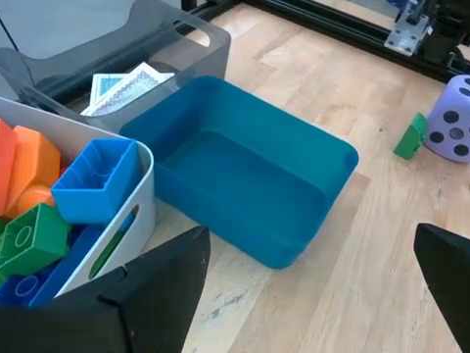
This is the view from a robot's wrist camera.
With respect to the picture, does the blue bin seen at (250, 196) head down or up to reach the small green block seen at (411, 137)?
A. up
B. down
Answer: A
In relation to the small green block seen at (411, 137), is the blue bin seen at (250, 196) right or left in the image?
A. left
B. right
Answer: A
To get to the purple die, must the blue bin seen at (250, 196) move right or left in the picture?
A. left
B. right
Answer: B
